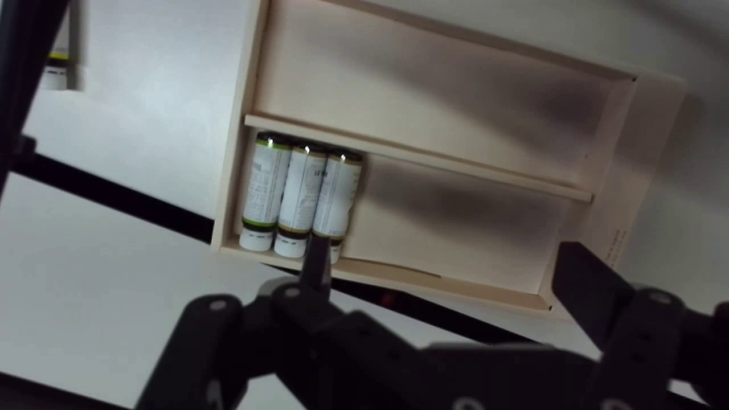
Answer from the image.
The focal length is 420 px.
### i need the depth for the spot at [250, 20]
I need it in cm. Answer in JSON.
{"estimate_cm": 24.9}

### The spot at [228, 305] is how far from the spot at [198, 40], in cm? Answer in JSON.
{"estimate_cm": 22.0}

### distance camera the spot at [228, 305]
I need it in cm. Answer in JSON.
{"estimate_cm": 10.7}

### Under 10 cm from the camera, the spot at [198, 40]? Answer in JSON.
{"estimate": false}

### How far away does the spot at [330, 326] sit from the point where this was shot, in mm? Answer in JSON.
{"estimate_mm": 94}

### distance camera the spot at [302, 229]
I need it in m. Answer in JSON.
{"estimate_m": 0.282}

